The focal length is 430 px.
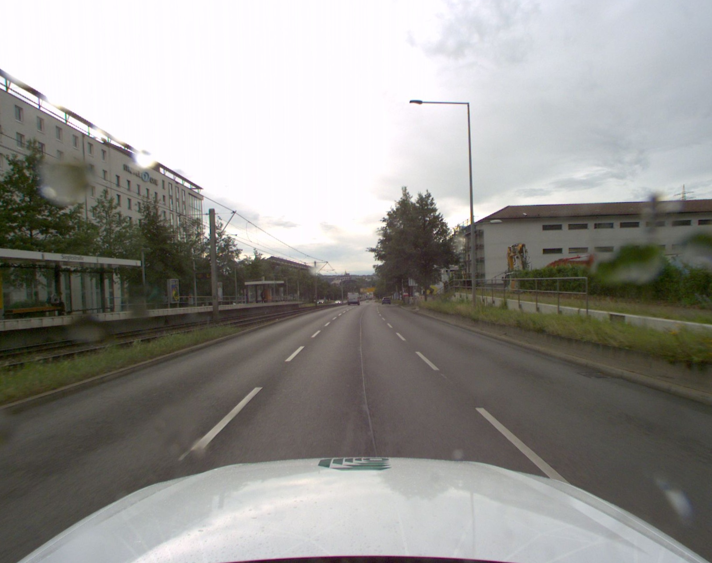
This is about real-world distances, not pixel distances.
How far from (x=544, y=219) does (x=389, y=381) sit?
59.5 metres

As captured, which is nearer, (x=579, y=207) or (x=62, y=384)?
(x=62, y=384)

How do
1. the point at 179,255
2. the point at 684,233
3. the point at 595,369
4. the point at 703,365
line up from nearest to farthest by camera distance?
1. the point at 703,365
2. the point at 595,369
3. the point at 179,255
4. the point at 684,233

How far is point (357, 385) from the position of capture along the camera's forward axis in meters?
7.58

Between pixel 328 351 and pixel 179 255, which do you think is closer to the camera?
pixel 328 351

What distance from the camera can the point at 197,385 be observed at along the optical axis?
7.74m

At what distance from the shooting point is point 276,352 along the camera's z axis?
1221 cm

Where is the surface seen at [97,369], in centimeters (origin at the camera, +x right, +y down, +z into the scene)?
(-513, 172, 840)

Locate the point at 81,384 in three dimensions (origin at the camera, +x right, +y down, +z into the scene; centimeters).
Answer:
(-477, 176, 731)

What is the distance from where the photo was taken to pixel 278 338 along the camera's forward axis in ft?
53.8

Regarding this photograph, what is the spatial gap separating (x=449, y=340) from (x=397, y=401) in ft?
30.8

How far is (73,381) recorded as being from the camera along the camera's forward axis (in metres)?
7.38

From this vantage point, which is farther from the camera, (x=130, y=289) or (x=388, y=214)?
(x=388, y=214)

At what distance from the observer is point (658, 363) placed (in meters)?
7.78

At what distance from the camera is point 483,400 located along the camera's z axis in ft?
21.1

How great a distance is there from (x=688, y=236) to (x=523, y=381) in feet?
227

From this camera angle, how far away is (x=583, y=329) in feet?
36.6

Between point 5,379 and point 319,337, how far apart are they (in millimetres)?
10883

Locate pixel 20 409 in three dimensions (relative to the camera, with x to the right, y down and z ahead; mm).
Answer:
(-4685, 1762, 5867)

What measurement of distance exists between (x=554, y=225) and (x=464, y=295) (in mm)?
37674

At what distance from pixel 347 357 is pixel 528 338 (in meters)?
6.10

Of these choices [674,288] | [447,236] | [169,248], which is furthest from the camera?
[169,248]

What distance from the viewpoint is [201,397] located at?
669 cm
